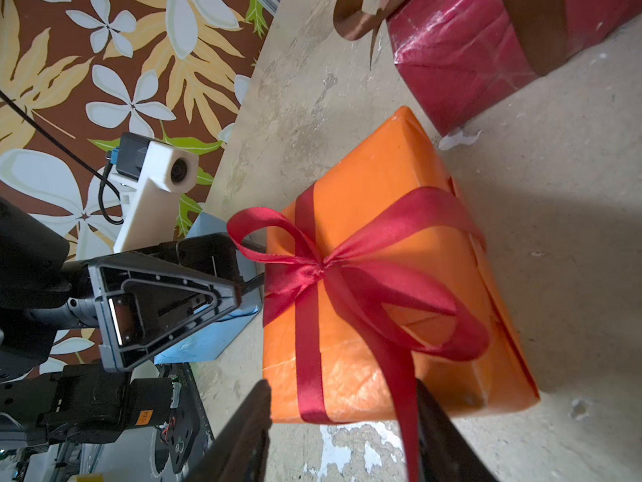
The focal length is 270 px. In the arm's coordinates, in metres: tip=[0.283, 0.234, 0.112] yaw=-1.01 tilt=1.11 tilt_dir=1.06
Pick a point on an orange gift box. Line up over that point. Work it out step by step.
Orange gift box: at (395, 163)
Spot straight below the gripper: (366, 393)
Offset right in the image ≈ 0.024 m
Offset up in the image ≈ 0.089 m
Image right, in the arm's axes = (cos(yaw), sin(yaw)) = (cos(-1.01), sin(-1.01)) = (0.532, -0.847)
Image up, in the arm's axes = (-sin(yaw), cos(yaw)) = (0.847, 0.532)
Move = offset right * image right + offset up * image up = 0.024 * (0.532, -0.847) + 0.089 * (0.847, 0.532) = (0.088, 0.027) m
Target = tip + move = (0.283, 0.234) + (0.088, 0.027) = (0.371, 0.261) m
Distance to move = sqrt(0.088^2 + 0.027^2) = 0.092 m
Lined up already (within 0.02 m)? 0.092 >= 0.02, so no
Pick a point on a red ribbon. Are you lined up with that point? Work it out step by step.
Red ribbon: at (365, 283)
Spot straight below the gripper: (366, 393)
Offset right in the image ≈ 0.009 m
Offset up in the image ≈ 0.037 m
Image right, in the arm's axes = (cos(yaw), sin(yaw)) = (cos(-1.01), sin(-1.01)) = (0.532, -0.847)
Image up, in the arm's axes = (-sin(yaw), cos(yaw)) = (0.847, 0.532)
Move = offset right * image right + offset up * image up = 0.009 * (0.532, -0.847) + 0.037 * (0.847, 0.532) = (0.036, 0.012) m
Target = tip + move = (0.283, 0.234) + (0.036, 0.012) = (0.319, 0.246) m
Distance to move = sqrt(0.036^2 + 0.012^2) = 0.038 m
Lined up (within 0.02 m)? 0.038 >= 0.02, so no
